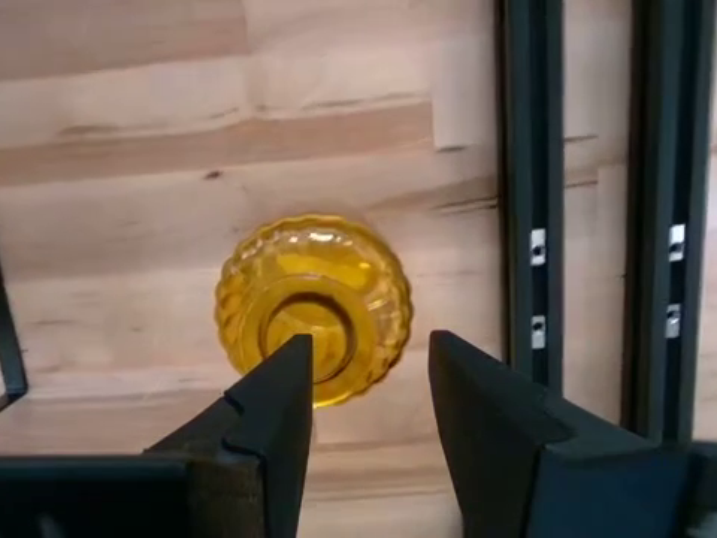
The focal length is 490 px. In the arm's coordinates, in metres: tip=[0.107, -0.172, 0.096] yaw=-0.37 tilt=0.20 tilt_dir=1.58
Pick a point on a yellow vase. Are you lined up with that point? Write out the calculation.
Yellow vase: at (341, 301)
Going straight down, the gripper lands at: (371, 321)
Error right in the picture ≈ -0.008 m
Error up in the picture ≈ 0.005 m
Picture right, in the arm's axes = (cos(yaw), sin(yaw)) = (cos(-0.37), sin(-0.37)) = (0.932, -0.362)
Picture up, in the arm's axes = (-sin(yaw), cos(yaw)) = (0.362, 0.932)
Move = error right * picture right + error up * picture up = -0.008 * (0.932, -0.362) + 0.005 * (0.362, 0.932) = (-0.006, 0.008) m
New position = tip + move = (0.107, -0.172) + (-0.006, 0.008) = (0.101, -0.164) m
Length of the move = sqrt((-0.006)^2 + 0.008^2) = 0.010 m
Lined up (within 0.02 m)? 0.010 < 0.02, so yes
